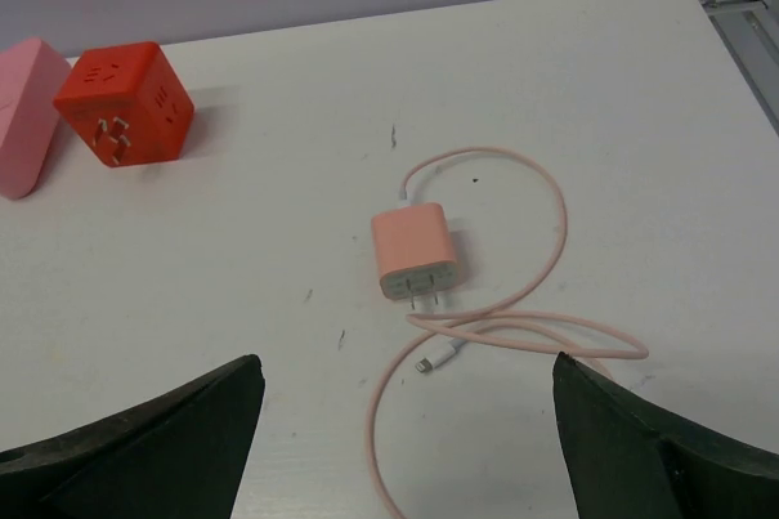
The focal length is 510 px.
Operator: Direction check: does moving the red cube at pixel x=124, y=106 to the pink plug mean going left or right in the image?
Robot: Right.
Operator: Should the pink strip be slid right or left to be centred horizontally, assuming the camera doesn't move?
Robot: Right.
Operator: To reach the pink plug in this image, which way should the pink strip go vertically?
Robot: Down.
